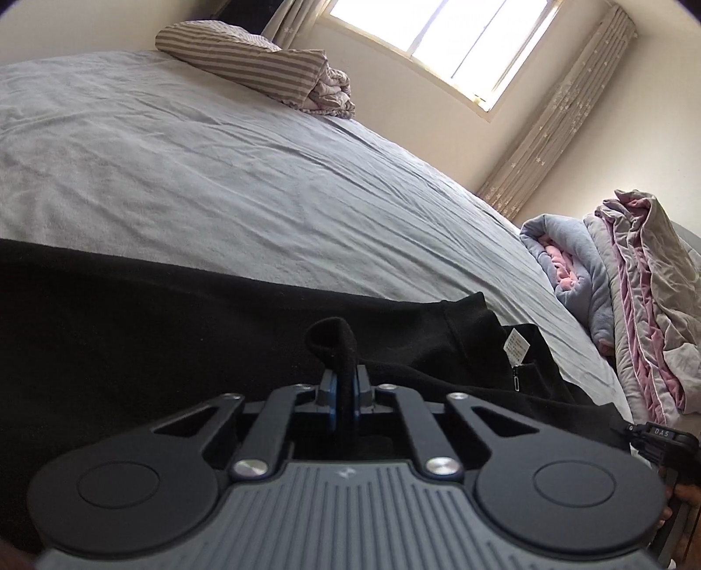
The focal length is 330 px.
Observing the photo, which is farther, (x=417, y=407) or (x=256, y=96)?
(x=256, y=96)

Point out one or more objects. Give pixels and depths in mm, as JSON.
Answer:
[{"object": "striped folded blanket", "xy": [246, 65], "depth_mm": 650}, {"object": "wide bed", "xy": [246, 184], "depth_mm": 312}, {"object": "black pullover", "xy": [145, 350], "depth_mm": 130}, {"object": "white label", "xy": [517, 346], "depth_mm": 315}]

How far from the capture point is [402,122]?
198.3 cm

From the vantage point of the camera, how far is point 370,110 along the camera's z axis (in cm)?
194.0

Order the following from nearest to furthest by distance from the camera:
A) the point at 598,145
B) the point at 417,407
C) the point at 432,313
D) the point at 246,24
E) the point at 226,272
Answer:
1. the point at 417,407
2. the point at 226,272
3. the point at 432,313
4. the point at 246,24
5. the point at 598,145

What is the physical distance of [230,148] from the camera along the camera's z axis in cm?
36.4

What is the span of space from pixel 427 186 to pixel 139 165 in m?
0.720

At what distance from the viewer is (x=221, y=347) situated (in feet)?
0.511

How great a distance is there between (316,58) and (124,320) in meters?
0.807

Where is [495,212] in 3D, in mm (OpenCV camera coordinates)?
(604, -331, 1197)

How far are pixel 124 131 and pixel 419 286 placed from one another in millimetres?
377

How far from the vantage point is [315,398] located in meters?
0.103

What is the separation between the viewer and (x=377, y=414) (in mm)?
94

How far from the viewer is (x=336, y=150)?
0.605 metres

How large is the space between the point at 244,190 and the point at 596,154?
2352 millimetres

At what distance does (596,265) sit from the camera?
0.742m

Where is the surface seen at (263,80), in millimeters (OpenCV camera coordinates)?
(-206, -536, 672)

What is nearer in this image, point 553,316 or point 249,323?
point 249,323
